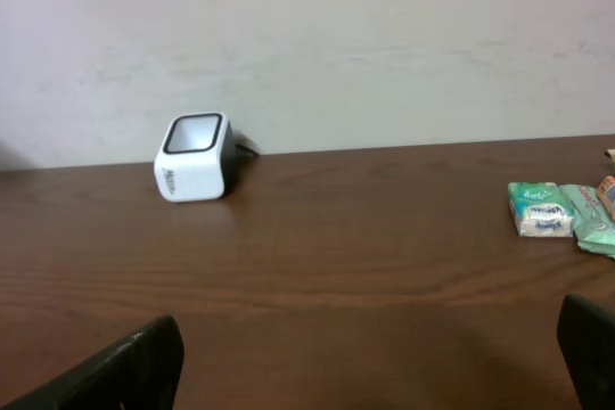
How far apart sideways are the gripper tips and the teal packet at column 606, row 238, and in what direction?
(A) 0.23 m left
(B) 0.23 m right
(B)
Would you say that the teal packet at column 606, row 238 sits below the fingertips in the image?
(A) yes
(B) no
(B)
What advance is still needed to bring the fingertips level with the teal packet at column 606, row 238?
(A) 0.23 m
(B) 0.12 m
(A)
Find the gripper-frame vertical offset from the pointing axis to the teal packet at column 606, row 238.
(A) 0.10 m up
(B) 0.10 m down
(B)
